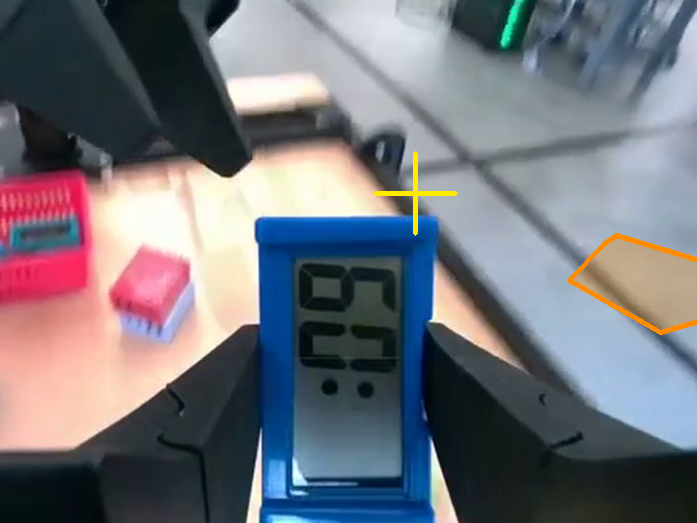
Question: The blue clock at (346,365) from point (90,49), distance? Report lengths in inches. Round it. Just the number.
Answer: 3

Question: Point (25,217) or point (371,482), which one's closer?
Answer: point (371,482)

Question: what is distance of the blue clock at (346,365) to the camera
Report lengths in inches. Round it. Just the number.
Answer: 4

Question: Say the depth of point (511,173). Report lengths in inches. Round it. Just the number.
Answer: 92

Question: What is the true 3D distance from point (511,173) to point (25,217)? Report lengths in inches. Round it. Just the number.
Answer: 86

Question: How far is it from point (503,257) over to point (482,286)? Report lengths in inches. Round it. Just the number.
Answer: 58

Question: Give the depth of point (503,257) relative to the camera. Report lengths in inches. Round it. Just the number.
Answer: 75

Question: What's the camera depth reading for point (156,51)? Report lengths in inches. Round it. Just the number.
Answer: 6

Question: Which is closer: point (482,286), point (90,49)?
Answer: point (90,49)

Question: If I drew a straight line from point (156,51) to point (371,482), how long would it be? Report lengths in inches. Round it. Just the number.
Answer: 5

